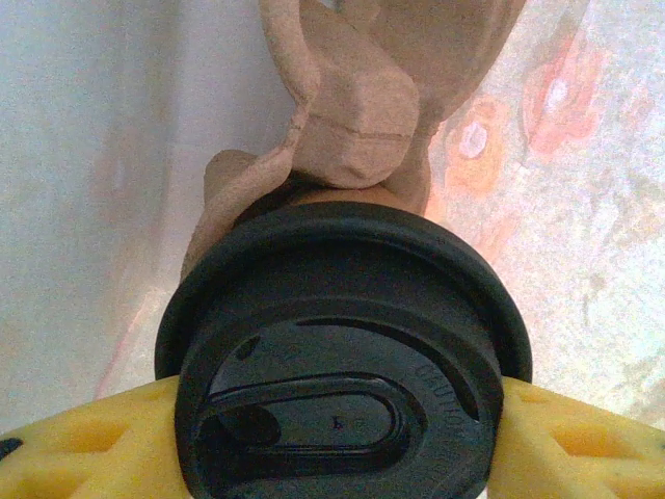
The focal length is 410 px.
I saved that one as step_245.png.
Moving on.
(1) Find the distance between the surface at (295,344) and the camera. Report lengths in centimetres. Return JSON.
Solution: {"answer_cm": 7.1}
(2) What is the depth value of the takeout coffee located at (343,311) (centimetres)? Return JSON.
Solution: {"answer_cm": 6.6}
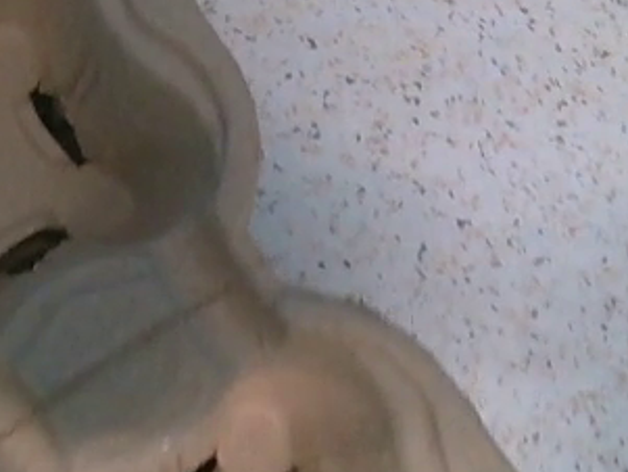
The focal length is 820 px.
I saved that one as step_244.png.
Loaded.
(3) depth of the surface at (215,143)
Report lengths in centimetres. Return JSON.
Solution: {"answer_cm": 16.6}
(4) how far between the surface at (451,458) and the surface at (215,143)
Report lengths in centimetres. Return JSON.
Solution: {"answer_cm": 7.7}
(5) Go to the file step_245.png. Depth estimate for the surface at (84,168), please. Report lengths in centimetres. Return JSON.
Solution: {"answer_cm": 16.4}
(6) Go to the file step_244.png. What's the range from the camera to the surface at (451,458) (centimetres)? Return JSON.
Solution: {"answer_cm": 15.7}
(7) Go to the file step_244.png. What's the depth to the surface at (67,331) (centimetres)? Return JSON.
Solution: {"answer_cm": 14.8}
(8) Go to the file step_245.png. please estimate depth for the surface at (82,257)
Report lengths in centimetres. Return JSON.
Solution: {"answer_cm": 18.4}
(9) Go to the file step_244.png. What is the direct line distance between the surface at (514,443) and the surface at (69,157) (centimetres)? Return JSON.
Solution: {"answer_cm": 16.7}
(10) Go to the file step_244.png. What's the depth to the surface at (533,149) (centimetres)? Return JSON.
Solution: {"answer_cm": 30.1}
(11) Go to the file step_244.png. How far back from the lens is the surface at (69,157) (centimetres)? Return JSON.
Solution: {"answer_cm": 20.0}
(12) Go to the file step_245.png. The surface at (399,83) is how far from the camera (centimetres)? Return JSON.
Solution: {"answer_cm": 9.2}
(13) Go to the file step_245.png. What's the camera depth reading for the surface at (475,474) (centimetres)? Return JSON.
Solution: {"answer_cm": 8.2}
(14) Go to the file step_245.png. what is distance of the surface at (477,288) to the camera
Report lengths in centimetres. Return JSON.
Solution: {"answer_cm": 8.1}
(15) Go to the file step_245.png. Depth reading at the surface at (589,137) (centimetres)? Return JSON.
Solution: {"answer_cm": 18.2}
